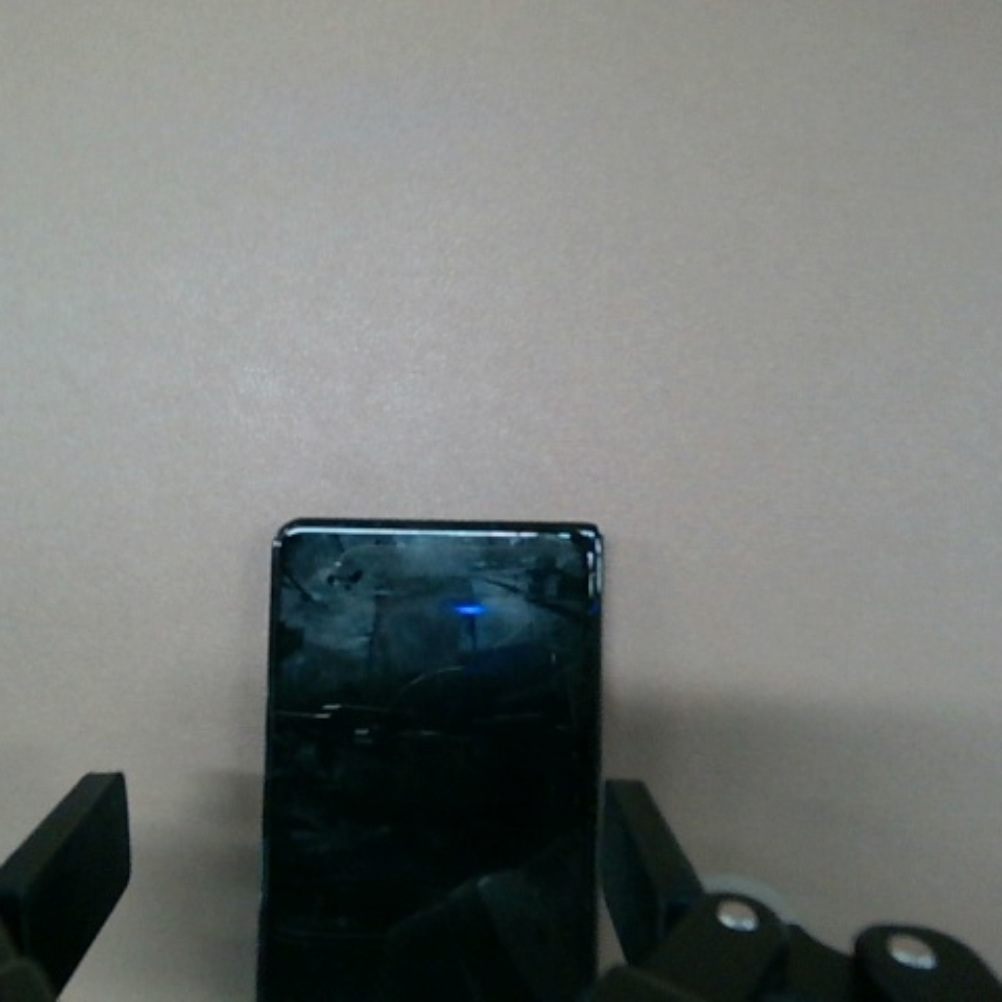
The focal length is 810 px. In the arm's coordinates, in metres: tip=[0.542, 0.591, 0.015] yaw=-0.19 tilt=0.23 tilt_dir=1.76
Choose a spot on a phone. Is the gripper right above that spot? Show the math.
Phone: pixel (433, 721)
Where the gripper would land: (377, 791)
Error right in the image ~ 0.011 m
Error up in the image ~ 0.014 m
Image right, in the arm's axes = (cos(yaw), sin(yaw)) = (cos(-0.19), sin(-0.19)) = (0.982, -0.189)
Image up, in the arm's axes = (-sin(yaw), cos(yaw)) = (0.189, 0.982)
Move = error right * image right + error up * image up = 0.011 * (0.982, -0.189) + 0.014 * (0.189, 0.982) = (0.013, 0.012) m
New position = tip + move = (0.542, 0.591) + (0.013, 0.012) = (0.555, 0.603) m
Distance to move = sqrt(0.013**2 + 0.012**2) = 0.018 m
Lined up (within 0.02 m)? 0.018 < 0.02, so yes
